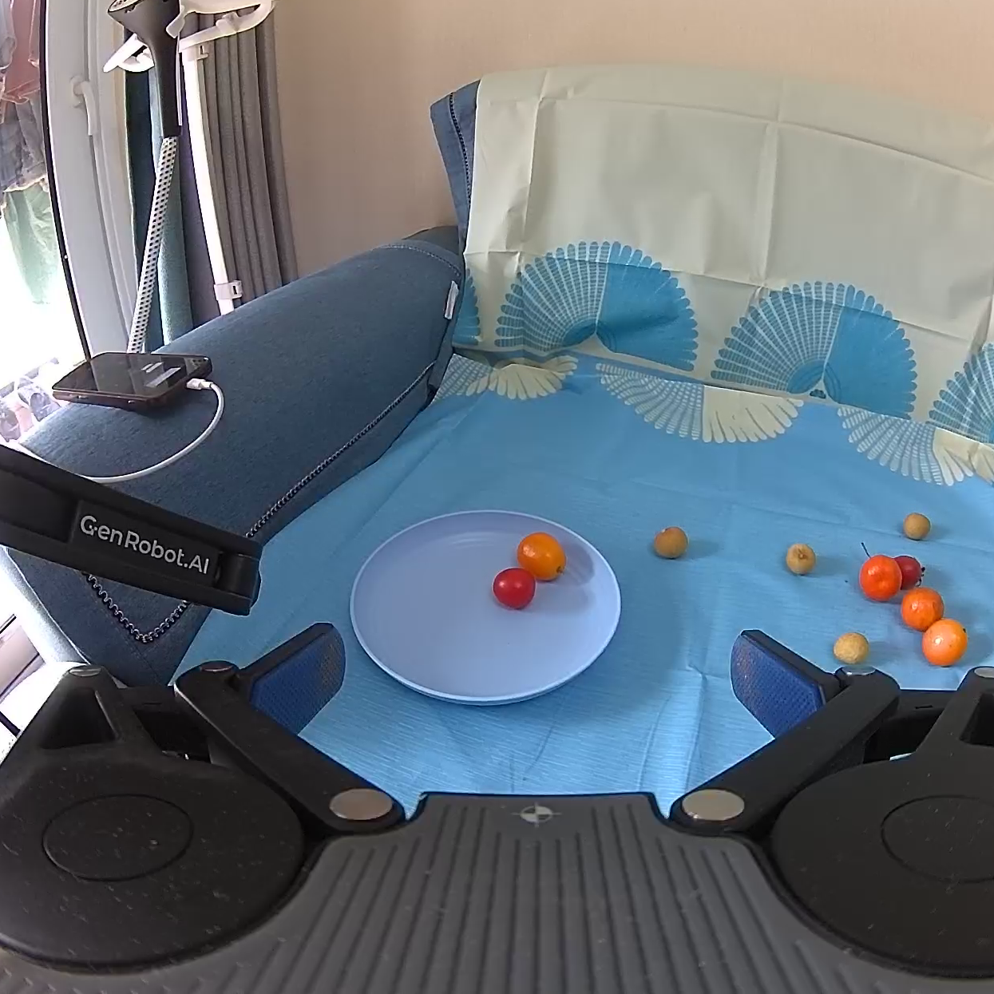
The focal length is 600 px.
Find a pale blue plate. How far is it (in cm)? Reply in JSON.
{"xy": [418, 635], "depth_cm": 40.7}
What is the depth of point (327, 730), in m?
0.344
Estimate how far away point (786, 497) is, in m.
0.555
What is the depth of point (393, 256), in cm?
72.5
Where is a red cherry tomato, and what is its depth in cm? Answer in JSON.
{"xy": [514, 588], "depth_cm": 42.9}
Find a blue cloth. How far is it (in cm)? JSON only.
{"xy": [546, 452], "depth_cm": 61.5}
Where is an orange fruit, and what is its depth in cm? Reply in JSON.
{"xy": [540, 556], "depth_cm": 45.3}
